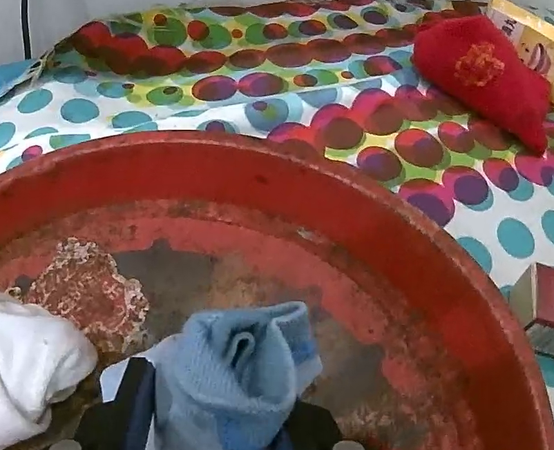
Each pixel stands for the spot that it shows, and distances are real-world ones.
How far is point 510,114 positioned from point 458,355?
160mm

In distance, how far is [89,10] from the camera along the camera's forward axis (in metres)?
0.282

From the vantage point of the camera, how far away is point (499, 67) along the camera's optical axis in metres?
0.222

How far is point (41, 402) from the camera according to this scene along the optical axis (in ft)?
0.417

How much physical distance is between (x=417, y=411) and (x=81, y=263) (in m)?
0.170

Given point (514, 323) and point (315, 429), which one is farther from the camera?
point (514, 323)

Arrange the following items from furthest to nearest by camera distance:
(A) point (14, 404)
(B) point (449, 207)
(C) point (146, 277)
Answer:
(B) point (449, 207) > (C) point (146, 277) > (A) point (14, 404)

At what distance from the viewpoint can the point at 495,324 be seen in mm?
140

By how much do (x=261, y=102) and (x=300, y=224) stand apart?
0.080 meters

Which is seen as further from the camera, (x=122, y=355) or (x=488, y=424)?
(x=122, y=355)

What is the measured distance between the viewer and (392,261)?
17.8cm

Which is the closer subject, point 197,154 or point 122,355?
point 122,355

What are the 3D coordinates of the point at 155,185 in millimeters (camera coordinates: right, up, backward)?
(-61, 20, -206)

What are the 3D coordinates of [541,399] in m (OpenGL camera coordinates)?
(0.098, -0.058, -0.121)

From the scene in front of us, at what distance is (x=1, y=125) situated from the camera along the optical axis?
223 millimetres

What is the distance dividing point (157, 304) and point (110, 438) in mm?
111

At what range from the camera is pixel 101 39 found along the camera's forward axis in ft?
0.857

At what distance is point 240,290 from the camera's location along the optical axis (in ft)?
0.614

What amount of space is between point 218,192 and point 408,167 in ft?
0.352

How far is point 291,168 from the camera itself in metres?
0.183

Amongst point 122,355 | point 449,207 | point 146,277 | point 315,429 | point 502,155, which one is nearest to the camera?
point 315,429

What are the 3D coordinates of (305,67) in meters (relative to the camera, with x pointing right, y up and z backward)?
(0.023, 0.109, -0.283)

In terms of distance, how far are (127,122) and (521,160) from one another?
0.248 meters
